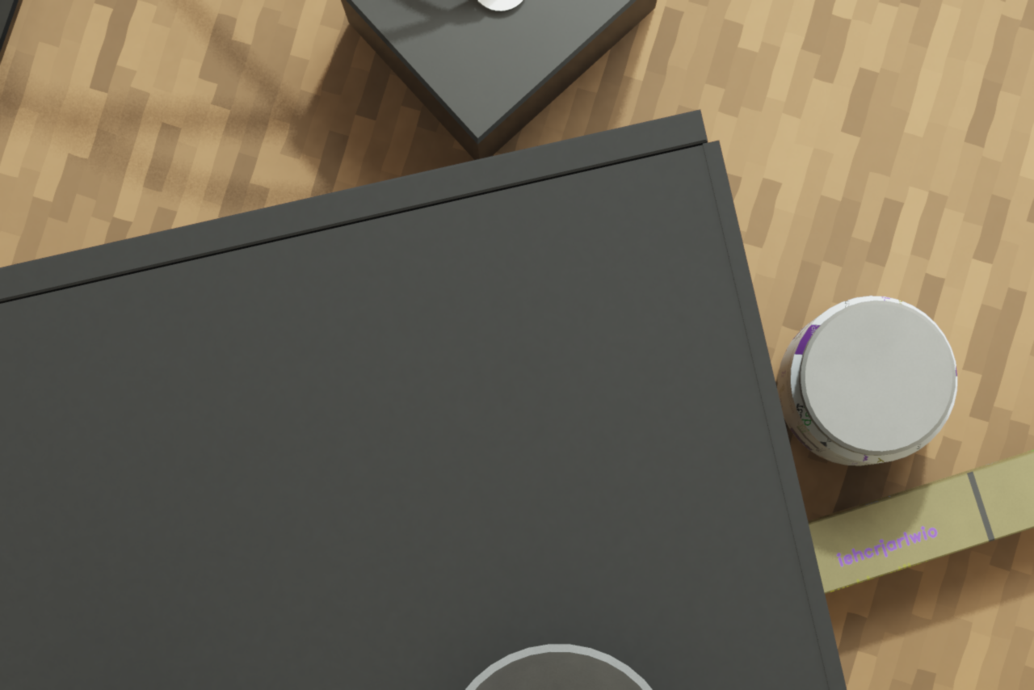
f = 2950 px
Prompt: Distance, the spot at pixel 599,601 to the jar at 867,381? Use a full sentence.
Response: The spot at pixel 599,601 and the jar at 867,381 sit about 0.29 m from each other.

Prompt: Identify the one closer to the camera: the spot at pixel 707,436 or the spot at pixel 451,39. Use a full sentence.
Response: Of the spot at pixel 707,436 and the spot at pixel 451,39, the one in front from the camera's view is the spot at pixel 707,436.

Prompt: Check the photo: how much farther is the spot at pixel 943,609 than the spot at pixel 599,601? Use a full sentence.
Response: With the spot at pixel 599,601 set to zero depth, the spot at pixel 943,609 sits at 0.34 m.

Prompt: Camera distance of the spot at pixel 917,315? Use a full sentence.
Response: The range from the camera to the spot at pixel 917,315 is 1.47 m.

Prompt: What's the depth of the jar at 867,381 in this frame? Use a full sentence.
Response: The jar at 867,381 lies at roughly 1.46 m from the camera.

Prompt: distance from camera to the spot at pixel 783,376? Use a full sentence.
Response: Measured from the camera, the spot at pixel 783,376 is 1.53 m away.

